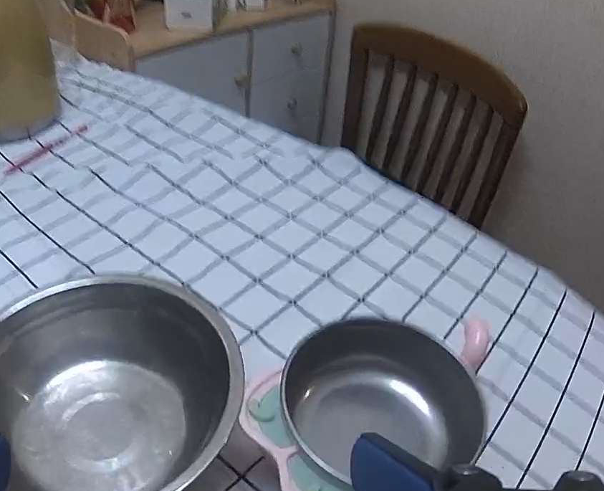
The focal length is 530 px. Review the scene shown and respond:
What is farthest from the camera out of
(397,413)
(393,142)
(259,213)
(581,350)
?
(393,142)

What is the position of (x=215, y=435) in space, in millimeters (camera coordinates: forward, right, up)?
(255, -42, -96)

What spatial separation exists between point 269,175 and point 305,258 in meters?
0.134

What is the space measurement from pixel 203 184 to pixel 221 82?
505 mm

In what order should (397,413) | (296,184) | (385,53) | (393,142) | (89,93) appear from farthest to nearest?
(393,142) → (385,53) → (89,93) → (296,184) → (397,413)

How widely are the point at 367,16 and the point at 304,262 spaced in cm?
87.7

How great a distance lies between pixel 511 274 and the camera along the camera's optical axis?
505 mm

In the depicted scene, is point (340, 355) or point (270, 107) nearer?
point (340, 355)

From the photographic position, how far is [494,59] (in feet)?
3.330

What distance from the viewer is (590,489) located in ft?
0.264

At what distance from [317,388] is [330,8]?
1.061 meters

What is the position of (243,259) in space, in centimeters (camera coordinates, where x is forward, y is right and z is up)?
(46.5, -5.1, -1.2)

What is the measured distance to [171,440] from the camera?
12.20 inches

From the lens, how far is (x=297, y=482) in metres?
0.245

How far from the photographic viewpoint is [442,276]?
19.10 inches

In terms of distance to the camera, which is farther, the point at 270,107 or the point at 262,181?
the point at 270,107

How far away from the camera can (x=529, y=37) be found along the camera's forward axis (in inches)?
37.24

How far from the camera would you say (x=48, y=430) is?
303mm

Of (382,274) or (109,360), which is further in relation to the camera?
(382,274)

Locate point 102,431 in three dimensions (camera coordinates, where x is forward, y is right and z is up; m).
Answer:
(0.311, -0.126, -0.120)

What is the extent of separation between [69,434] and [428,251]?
362 millimetres

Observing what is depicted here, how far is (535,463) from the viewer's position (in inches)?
13.47

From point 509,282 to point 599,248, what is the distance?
0.711m
